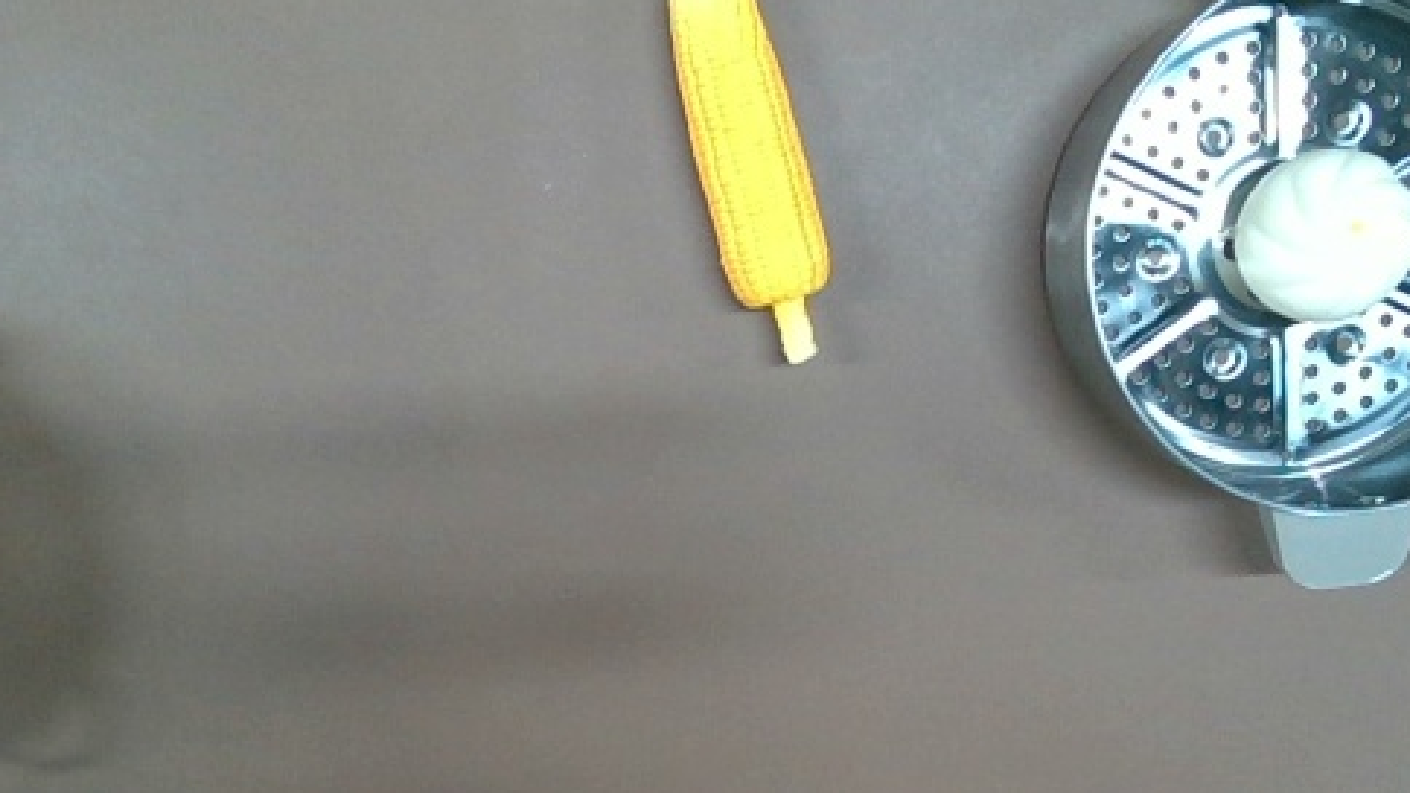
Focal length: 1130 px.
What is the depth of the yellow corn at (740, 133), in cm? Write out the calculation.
Real size ~ 4.6 cm
Edges: (694, 145), (793, 120)
Size in pixels = sqrt((793 - 694)**2 + (145 - 120)**2) = 102 px
Depth = focal length * real size / size in pixels = 1130 * 4.6 / 102 = 51.0 cm
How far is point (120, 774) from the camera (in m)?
0.621
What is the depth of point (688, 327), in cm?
56.2
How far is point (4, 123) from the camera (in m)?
0.545
